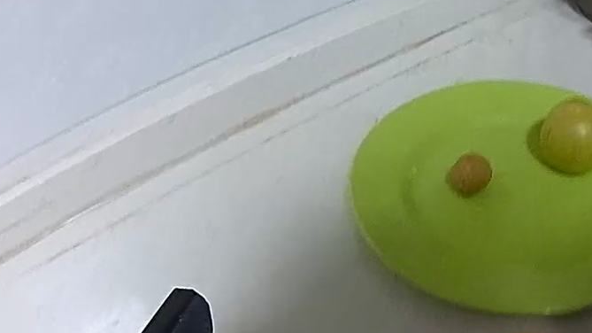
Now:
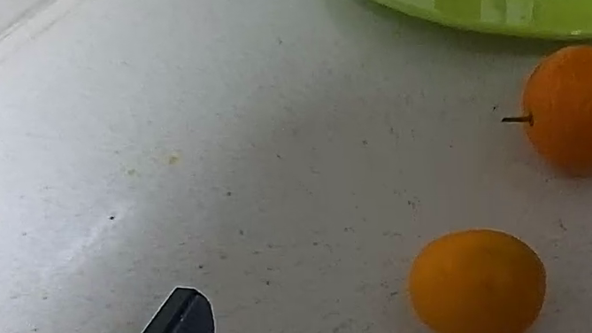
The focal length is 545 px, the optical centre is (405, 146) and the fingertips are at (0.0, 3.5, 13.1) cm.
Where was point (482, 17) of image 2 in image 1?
[472, 289]
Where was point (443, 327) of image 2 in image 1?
out of view
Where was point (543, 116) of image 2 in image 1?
out of view
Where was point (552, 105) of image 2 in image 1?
out of view
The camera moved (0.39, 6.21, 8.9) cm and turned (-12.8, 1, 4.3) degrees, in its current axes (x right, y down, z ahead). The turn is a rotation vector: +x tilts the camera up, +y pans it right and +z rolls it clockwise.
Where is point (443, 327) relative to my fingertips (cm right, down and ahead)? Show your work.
In image 1: out of view, so can't triangulate
Depth by eye ≈ 13.5 cm
Right of the camera ≈ 1.0 cm
Down from the camera ≈ 4.7 cm
Offset = (right, down, depth) − fingertips = (1.0, 4.7, 13.5) − (0.0, 3.5, 13.1) = (1.0, 1.2, 0.4) cm
If I closed now, would that point be between the fingertips? maybe
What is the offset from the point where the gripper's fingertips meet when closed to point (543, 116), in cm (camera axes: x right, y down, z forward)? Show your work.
In image 1: out of view, so can't triangulate
Depth by eye ≈ 16.2 cm
Right of the camera = (x − centre x) × depth ÷ focal length = (543 − 405) × 16.2 ÷ 545 = 4.1 cm
Down from the camera = (y − centre y) × depth ÷ focal length = (116 − 146) × 16.2 ÷ 545 = -0.9 cm
Offset = (right, down, depth) − fingertips = (4.1, -0.9, 16.2) − (0.0, 3.5, 13.1) = (4.1, -4.4, 3.1) cm
If I closed now, would that point be between the fingertips? no
